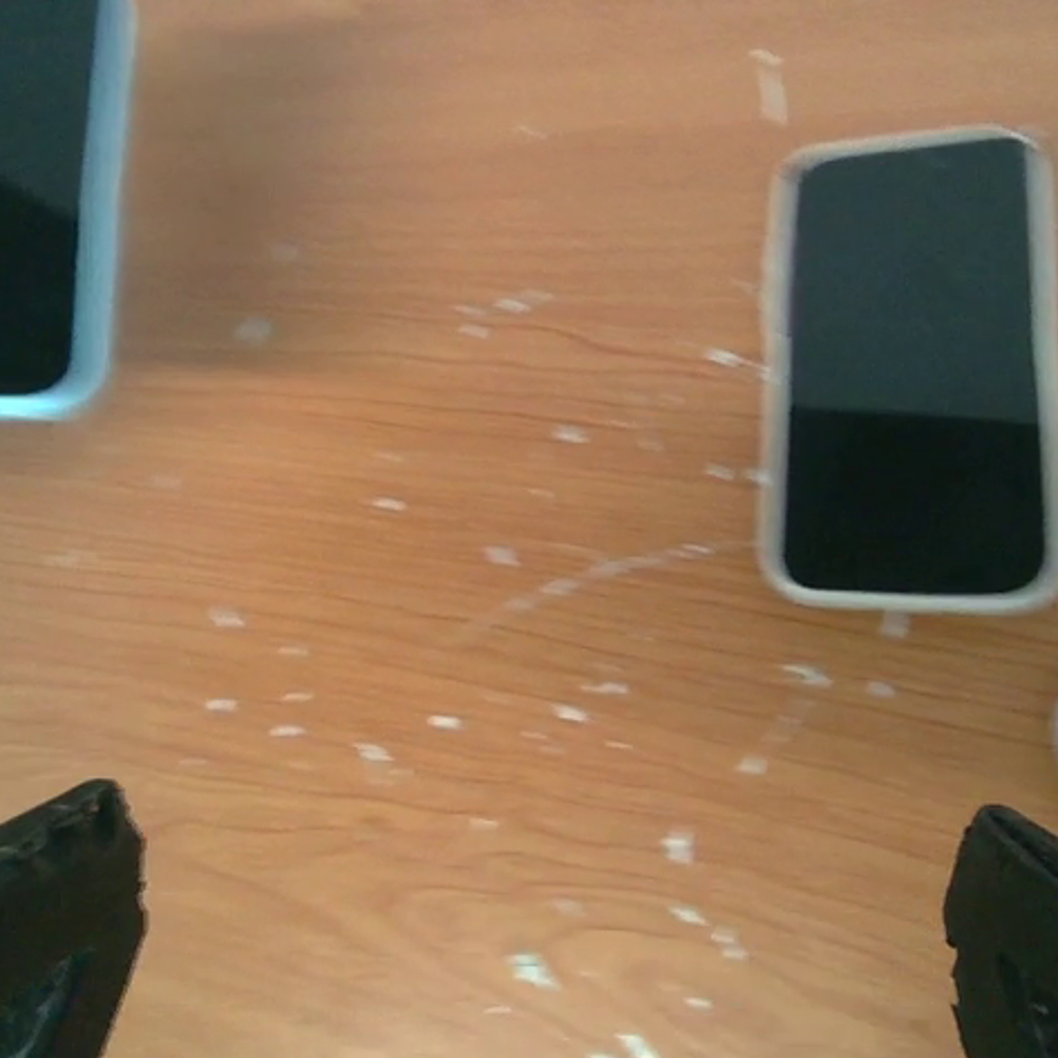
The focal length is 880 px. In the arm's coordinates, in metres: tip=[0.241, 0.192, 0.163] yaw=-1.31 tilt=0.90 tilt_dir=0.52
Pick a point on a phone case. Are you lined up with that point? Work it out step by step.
Phone case: pixel (1056, 571)
Going straight down, the gripper lands at: (731, 857)
Offset right in the image ≈ 0.088 m
Offset up in the image ≈ 0.067 m
Image right, in the arm's axes = (cos(yaw), sin(yaw)) = (cos(-1.31), sin(-1.31)) = (0.258, -0.966)
Image up, in the arm's axes = (-sin(yaw), cos(yaw)) = (0.966, 0.258)
Move = offset right × image right + offset up × image up = 0.088 × (0.258, -0.966) + 0.067 × (0.966, 0.258) = (0.087, -0.068) m
Goal = tip + move = (0.241, 0.192) + (0.087, -0.068) = (0.328, 0.124) m
Length of the move = √(0.087² + (-0.068)²) = 0.110 m
Lined up (within 0.02 m)? 0.110 ≥ 0.02, so no
